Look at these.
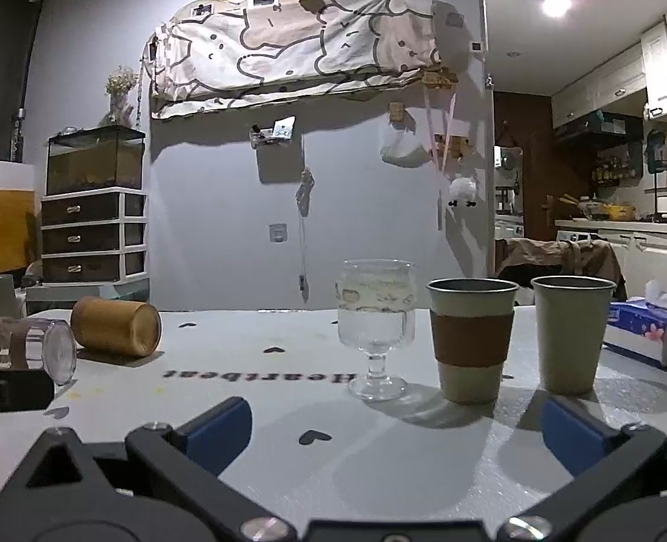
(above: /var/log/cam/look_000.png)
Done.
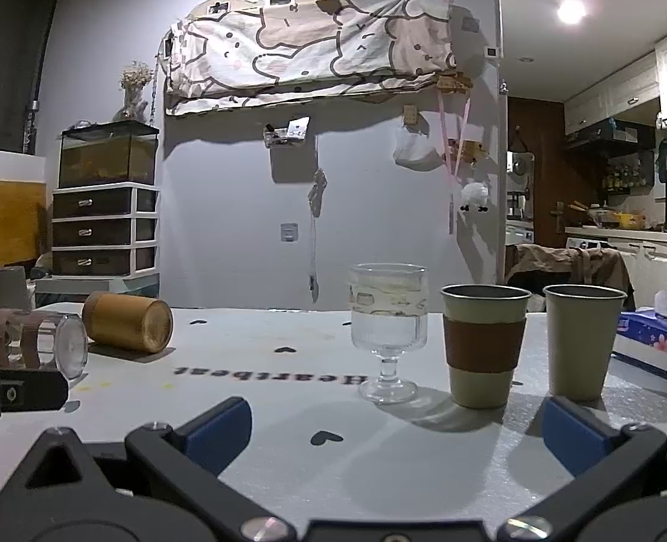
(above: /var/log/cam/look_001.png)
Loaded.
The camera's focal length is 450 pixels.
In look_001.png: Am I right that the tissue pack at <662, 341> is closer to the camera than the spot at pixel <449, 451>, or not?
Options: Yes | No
No

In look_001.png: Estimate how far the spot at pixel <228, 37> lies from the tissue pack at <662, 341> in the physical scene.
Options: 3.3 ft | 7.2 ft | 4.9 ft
4.9 ft

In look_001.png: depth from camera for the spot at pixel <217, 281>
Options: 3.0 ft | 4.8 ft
4.8 ft

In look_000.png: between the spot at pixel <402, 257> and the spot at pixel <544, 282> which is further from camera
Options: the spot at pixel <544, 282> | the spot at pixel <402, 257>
the spot at pixel <402, 257>

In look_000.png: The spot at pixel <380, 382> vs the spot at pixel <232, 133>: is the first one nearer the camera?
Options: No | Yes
Yes

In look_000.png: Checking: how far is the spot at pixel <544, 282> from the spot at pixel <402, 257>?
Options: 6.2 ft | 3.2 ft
3.2 ft

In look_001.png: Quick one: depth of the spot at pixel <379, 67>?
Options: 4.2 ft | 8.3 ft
4.2 ft

